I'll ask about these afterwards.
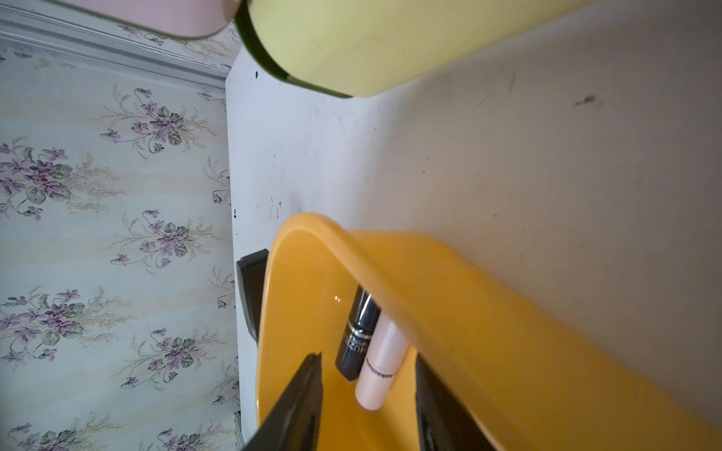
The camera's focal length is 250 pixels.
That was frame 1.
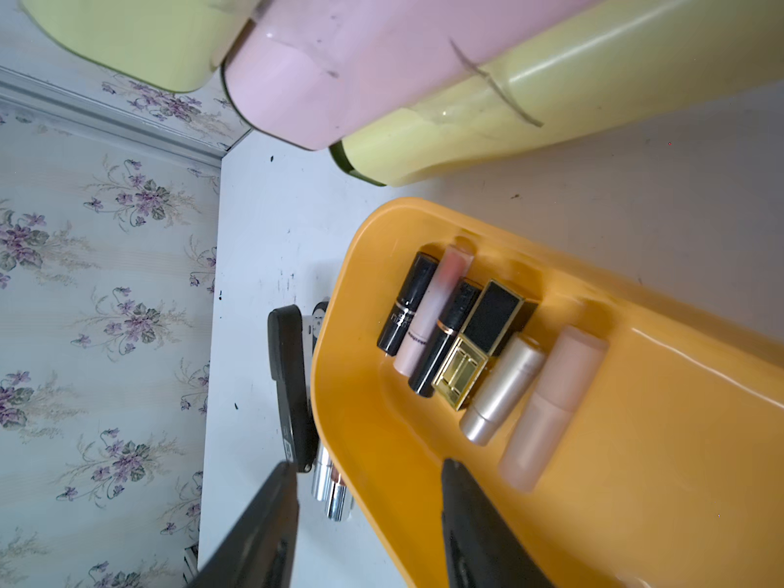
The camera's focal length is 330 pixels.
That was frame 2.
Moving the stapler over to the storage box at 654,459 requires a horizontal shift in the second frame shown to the right.
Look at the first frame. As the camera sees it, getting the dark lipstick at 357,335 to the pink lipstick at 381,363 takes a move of 13 millimetres right, 9 millimetres down and 11 millimetres back.
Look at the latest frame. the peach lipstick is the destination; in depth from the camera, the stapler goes closer
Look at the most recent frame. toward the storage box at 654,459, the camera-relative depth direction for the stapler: closer
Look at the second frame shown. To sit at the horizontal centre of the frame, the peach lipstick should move left.
